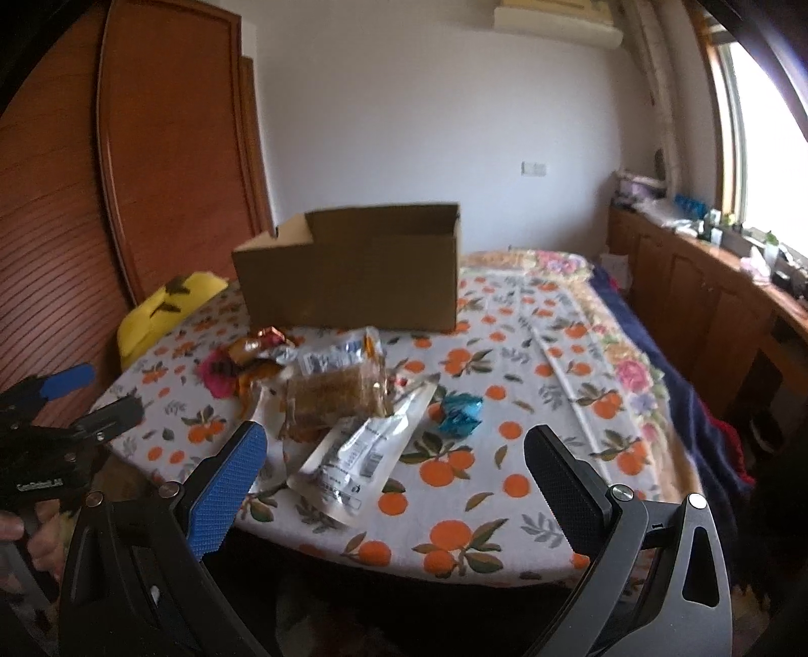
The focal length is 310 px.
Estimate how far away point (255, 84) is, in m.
1.634
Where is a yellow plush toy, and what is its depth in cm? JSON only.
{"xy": [181, 295], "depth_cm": 68.2}
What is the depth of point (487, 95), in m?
1.514
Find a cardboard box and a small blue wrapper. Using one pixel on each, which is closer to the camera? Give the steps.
Cardboard box: pixel (383, 265), depth: about 34.9 cm
Small blue wrapper: pixel (461, 409), depth: about 24.8 cm
Comparison: 24.8 < 34.9
Closer: small blue wrapper
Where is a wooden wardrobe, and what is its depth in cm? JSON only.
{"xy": [181, 162], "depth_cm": 76.0}
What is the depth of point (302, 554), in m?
0.178
